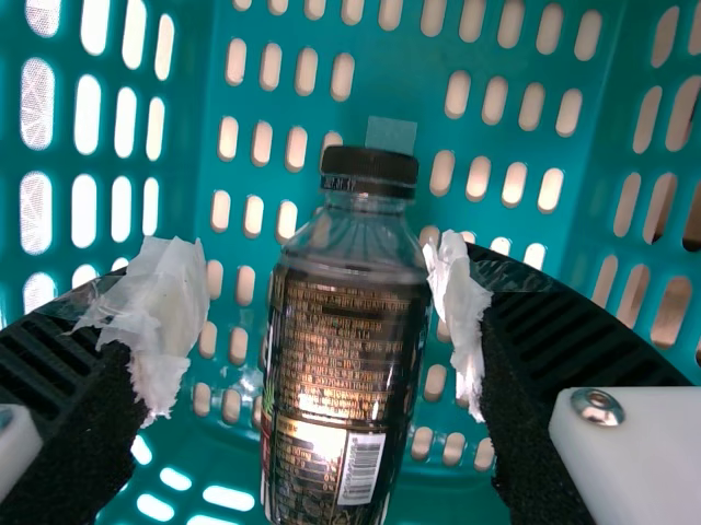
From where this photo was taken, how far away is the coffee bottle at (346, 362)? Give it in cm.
Roughly 15.7 centimeters.
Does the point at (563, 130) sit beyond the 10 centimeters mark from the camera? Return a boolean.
true
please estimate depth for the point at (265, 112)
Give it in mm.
Roughly 211 millimeters from the viewpoint.
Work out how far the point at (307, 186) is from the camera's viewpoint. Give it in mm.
Close to 217 millimeters.
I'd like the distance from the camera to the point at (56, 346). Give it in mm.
86 millimeters.
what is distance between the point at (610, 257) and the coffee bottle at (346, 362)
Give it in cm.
I'd say 13.2 centimeters.
